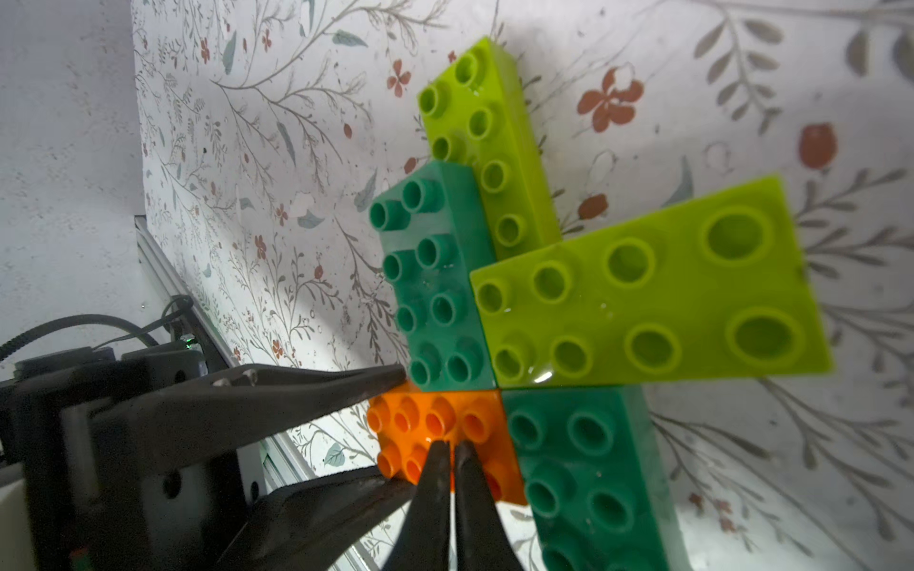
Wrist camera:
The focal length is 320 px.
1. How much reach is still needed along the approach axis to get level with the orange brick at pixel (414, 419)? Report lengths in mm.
15
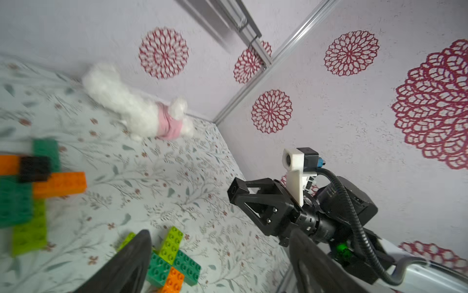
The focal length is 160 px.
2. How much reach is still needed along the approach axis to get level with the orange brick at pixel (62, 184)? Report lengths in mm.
150
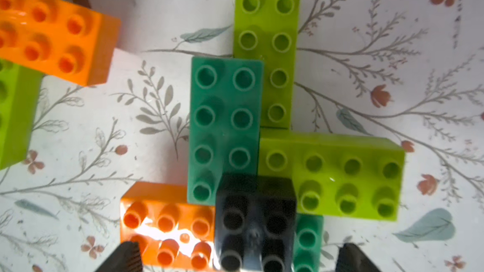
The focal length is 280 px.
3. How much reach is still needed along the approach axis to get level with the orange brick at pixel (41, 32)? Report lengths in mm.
63
